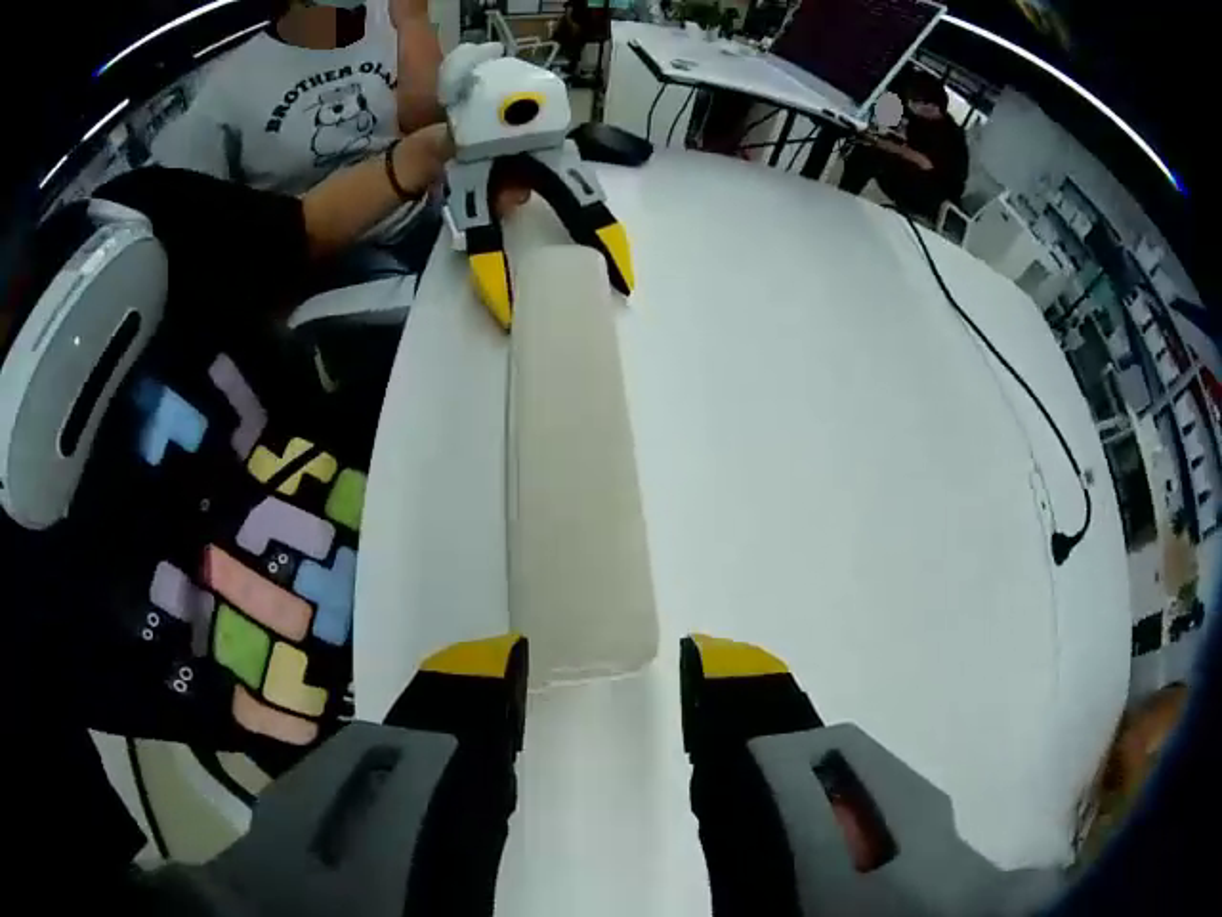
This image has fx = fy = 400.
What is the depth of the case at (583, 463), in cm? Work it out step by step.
Real size ≈ 5.6 cm
Edge pixels: (508, 473), (635, 457)
Size in pixels = √((635 - 508)² + (473 - 457)²) = 128 px
Depth = focal length × real size / size in pixels = 400 × 5.6 / 128 = 17.5 cm
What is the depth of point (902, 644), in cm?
17.3
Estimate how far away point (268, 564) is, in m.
0.17
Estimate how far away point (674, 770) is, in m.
0.14
